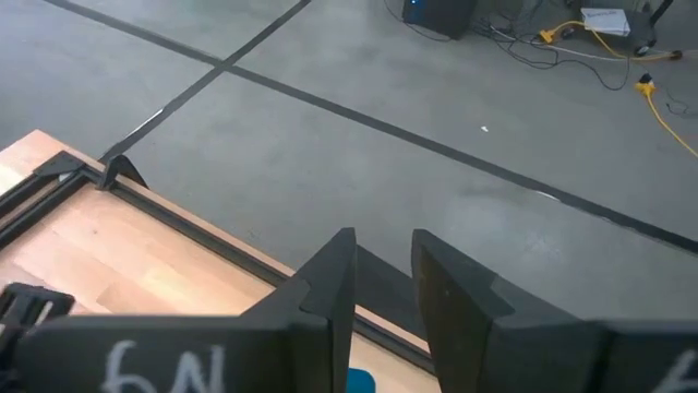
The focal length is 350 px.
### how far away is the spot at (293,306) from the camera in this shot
Roughly 2.5 in

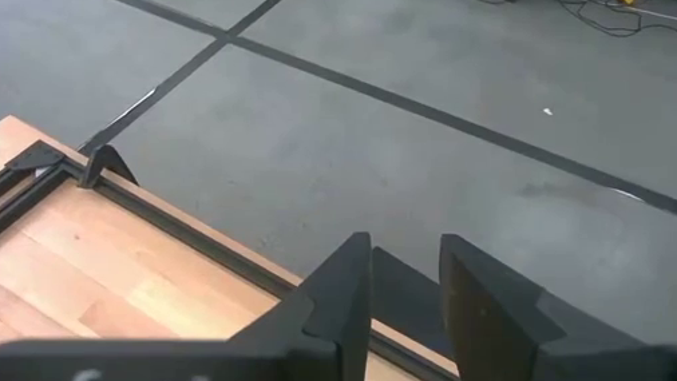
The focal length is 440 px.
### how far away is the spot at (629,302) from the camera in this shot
Roughly 57.5 in

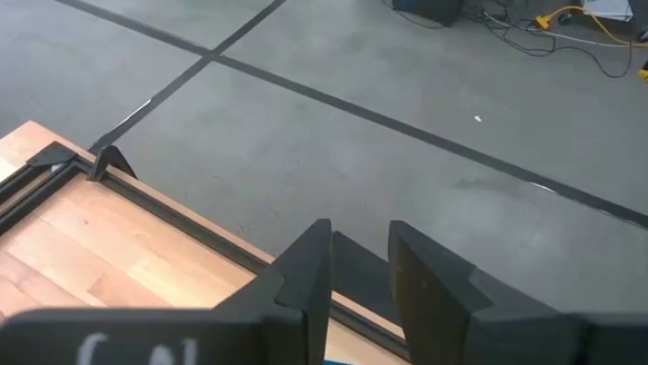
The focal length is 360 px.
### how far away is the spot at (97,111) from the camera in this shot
Roughly 79.6 in

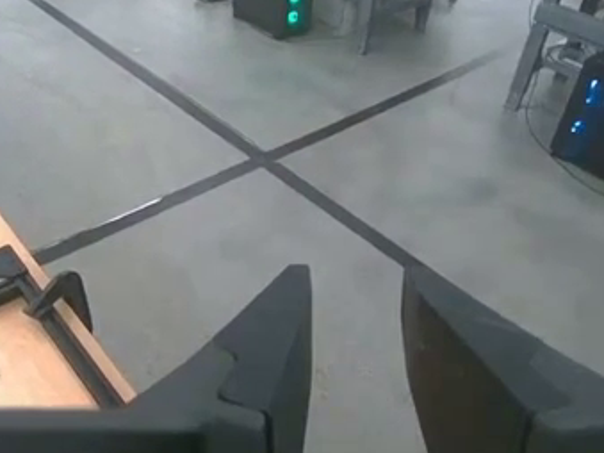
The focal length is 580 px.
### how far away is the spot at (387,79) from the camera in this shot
Roughly 130.5 in

